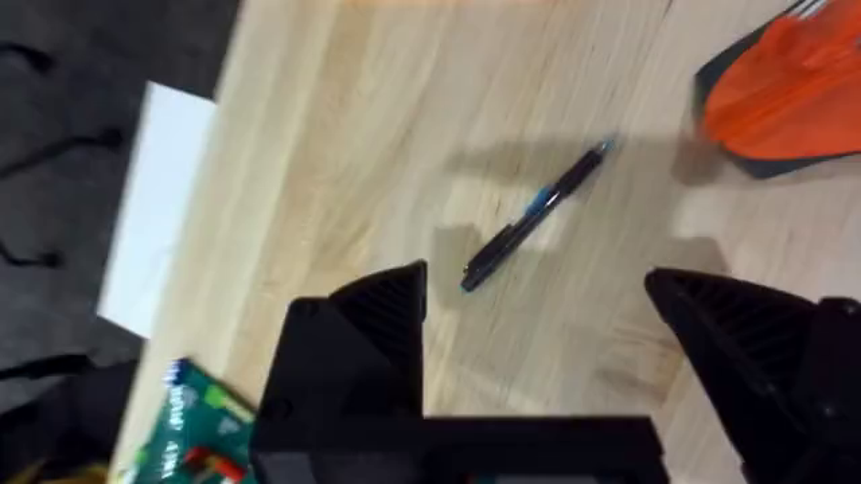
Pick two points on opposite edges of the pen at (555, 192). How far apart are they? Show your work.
True size: about 14.2 cm
Opposite edges: (461, 287), (611, 137)
Apparent size = sqrt((611 - 461)^2 + (287 - 137)^2) = 212 px
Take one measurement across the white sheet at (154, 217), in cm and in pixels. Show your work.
True size: about 39.2 cm
Opposite edges: (129, 330), (182, 91)
Apparent size = sqrt((182 - 129)^2 + (330 - 91)^2) = 245 px
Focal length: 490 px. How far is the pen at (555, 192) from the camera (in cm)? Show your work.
Depth = focal length * true size / apparent size = 490 * 14.2 / 212 = 32.8 cm
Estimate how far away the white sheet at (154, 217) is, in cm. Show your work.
Depth = focal length * true size / apparent size = 490 * 39.2 / 245 = 78.4 cm
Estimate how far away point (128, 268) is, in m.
0.801
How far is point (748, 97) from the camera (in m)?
0.241
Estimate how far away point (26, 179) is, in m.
1.732
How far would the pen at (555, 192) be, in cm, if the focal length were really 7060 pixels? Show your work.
Depth = focal length * true size / apparent size = 7060 * 14.2 / 212 = 472.9 cm
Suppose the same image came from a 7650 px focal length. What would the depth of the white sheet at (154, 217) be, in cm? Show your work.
Depth = focal length * true size / apparent size = 7650 * 39.2 / 245 = 1224.0 cm
